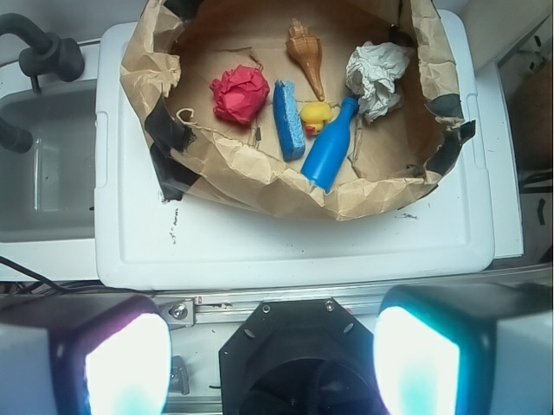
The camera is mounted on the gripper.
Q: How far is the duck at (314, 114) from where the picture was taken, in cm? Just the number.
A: 27.5
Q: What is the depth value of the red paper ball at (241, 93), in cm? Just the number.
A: 25.3
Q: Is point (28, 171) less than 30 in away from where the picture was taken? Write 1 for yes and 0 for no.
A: 1
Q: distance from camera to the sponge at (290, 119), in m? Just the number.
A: 0.269
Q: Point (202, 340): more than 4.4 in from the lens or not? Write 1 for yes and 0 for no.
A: 1
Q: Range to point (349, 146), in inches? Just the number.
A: 11.2
